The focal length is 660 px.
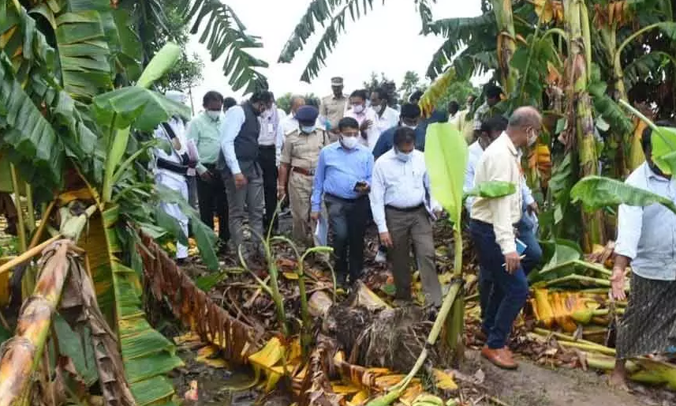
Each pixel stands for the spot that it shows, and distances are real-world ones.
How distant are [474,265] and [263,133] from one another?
10.7ft

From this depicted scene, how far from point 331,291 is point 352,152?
1438 millimetres

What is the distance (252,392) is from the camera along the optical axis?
4.95m

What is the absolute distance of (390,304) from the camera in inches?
255

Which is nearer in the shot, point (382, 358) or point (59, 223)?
point (59, 223)

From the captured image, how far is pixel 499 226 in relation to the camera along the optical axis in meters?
4.55

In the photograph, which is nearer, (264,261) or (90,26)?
(90,26)

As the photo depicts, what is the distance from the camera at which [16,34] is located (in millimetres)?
3282

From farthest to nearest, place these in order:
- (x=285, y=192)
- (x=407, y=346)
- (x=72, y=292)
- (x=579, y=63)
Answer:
(x=285, y=192) → (x=579, y=63) → (x=407, y=346) → (x=72, y=292)

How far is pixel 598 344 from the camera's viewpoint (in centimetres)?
524

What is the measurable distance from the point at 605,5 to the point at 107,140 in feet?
19.4

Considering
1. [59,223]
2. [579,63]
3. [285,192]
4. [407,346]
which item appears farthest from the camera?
[285,192]

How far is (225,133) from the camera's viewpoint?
7.49 meters

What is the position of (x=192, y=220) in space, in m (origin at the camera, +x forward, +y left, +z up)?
(4.81, 1.06, -0.13)

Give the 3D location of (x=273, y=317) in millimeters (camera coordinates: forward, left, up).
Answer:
(6187, 602, -1060)

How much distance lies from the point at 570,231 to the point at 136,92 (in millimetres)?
4870

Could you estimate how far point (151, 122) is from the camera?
133 inches

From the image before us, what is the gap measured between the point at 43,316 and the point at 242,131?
5573 millimetres

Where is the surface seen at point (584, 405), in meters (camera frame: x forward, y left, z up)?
(4.33, -1.61, -1.32)

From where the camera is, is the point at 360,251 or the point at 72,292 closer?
the point at 72,292

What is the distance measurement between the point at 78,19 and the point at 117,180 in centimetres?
96

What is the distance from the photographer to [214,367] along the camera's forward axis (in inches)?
213

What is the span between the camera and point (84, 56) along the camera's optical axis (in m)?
3.85
